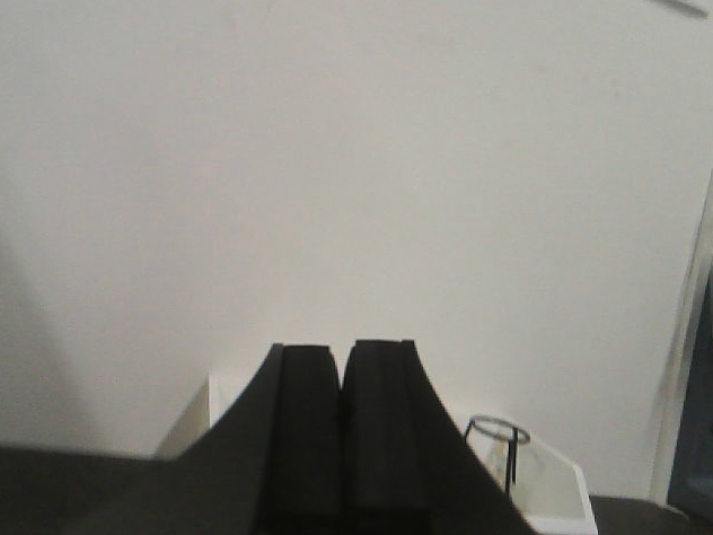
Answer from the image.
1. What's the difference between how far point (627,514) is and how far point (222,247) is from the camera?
Approximately 18.8 centimetres.
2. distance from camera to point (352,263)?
Approximately 82.9 centimetres.
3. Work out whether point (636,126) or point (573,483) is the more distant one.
Point (636,126).
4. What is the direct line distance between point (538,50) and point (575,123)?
Approximately 13.1 centimetres.
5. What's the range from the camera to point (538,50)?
Approximately 87.1 centimetres.
